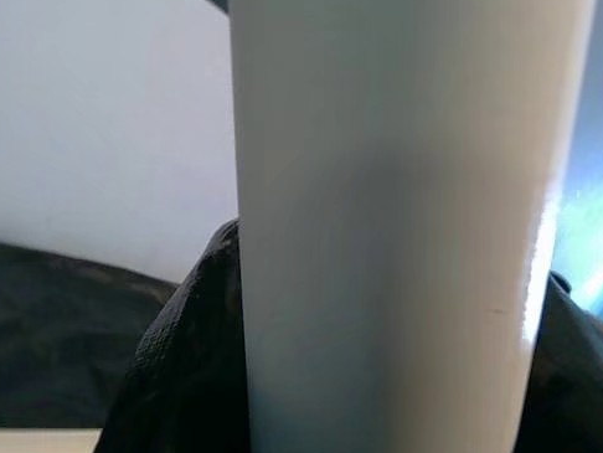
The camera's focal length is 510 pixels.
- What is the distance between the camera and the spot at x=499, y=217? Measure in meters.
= 0.054
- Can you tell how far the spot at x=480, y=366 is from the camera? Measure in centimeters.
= 5.4
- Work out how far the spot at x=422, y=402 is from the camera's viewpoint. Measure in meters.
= 0.055
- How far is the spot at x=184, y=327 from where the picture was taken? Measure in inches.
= 2.4
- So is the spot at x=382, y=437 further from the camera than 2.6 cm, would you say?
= yes
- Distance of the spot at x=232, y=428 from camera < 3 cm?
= no
